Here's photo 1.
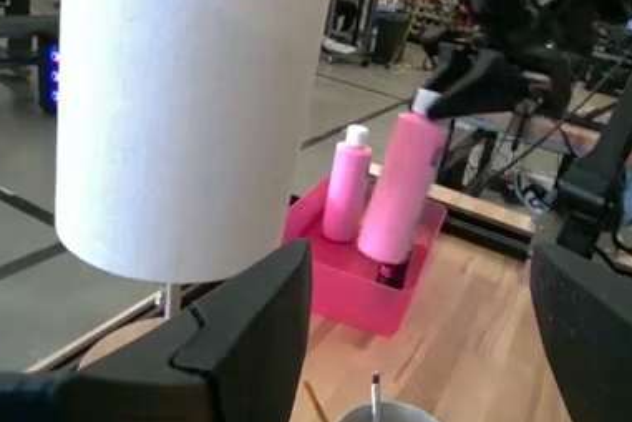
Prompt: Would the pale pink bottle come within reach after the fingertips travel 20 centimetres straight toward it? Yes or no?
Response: no

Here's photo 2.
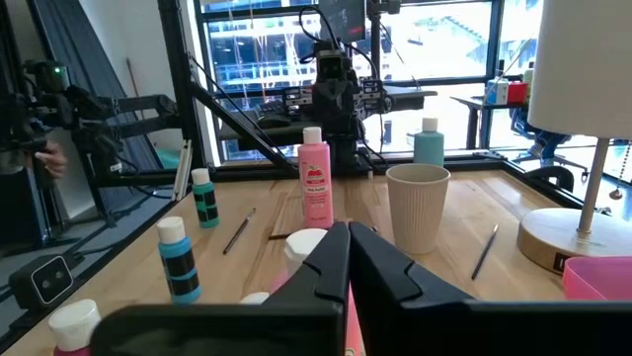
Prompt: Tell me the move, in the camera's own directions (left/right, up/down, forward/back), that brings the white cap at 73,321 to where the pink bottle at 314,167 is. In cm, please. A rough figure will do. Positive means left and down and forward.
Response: [-15, -11, 27]

